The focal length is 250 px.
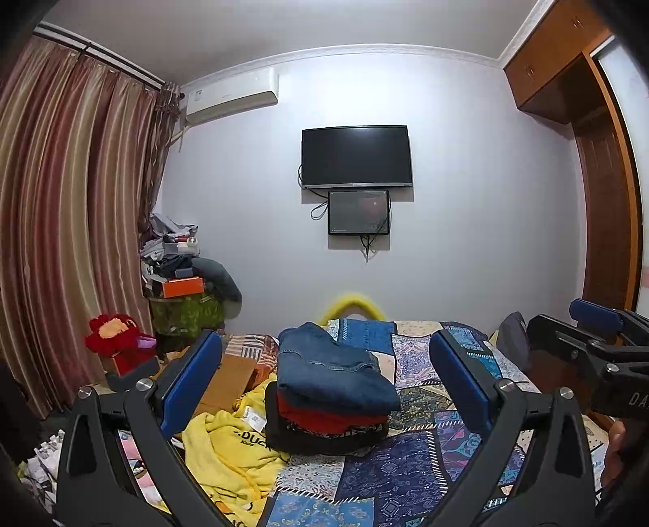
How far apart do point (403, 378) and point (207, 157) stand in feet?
6.377

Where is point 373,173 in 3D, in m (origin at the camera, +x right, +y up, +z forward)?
(0.309, 0.558, 1.489)

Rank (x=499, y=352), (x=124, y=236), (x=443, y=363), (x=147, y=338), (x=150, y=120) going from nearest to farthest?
(x=443, y=363), (x=499, y=352), (x=147, y=338), (x=124, y=236), (x=150, y=120)

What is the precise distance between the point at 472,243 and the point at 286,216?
129.8 centimetres

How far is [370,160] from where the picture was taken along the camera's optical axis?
1.483 m

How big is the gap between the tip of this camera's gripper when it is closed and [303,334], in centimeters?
45.3

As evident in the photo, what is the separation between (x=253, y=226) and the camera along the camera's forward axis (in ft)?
5.596

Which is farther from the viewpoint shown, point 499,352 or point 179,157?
point 179,157

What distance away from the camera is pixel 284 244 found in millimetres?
1689

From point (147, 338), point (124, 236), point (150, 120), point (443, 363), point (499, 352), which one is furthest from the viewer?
point (150, 120)

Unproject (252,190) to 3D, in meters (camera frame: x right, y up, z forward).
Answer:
(-0.519, 0.511, 1.677)

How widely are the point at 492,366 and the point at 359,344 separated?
1.571 ft

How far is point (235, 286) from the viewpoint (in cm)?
169.8

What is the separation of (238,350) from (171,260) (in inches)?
30.22

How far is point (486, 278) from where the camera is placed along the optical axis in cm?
149.7

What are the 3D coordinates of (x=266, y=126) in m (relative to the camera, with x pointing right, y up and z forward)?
(-0.427, 0.996, 1.604)

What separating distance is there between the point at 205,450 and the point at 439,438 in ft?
1.598

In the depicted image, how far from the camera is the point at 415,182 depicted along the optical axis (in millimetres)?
1513

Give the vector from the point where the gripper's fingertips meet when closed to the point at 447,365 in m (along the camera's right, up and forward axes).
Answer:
(0.059, -0.015, -0.029)

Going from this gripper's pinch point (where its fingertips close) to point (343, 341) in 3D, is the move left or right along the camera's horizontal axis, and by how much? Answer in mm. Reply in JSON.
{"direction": "right", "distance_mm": 63}

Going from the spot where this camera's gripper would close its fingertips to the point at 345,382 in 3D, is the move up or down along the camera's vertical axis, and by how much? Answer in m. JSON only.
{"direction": "down", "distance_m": 0.180}

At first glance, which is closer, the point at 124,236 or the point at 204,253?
the point at 124,236

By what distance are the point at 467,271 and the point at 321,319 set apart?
107.3 cm

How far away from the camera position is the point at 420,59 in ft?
4.520

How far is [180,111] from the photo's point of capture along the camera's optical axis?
1635mm

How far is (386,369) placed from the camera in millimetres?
732

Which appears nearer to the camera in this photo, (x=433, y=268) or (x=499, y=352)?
(x=499, y=352)
